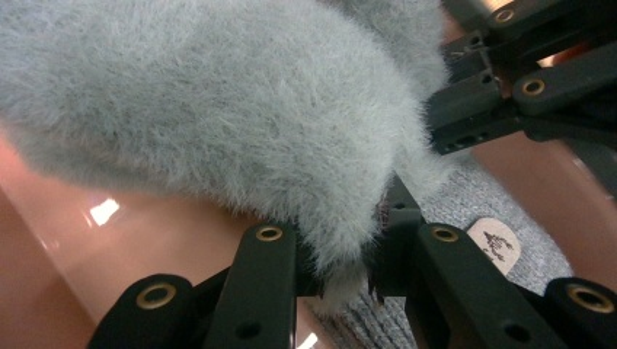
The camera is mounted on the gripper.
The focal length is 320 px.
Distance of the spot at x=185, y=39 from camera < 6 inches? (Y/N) Y.
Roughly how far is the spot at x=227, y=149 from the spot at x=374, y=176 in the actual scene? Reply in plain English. 1.5 inches or so.
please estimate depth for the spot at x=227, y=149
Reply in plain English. The camera is 3.1 inches from the spot at x=227, y=149.
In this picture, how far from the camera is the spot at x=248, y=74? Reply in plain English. That's 3.1 inches.
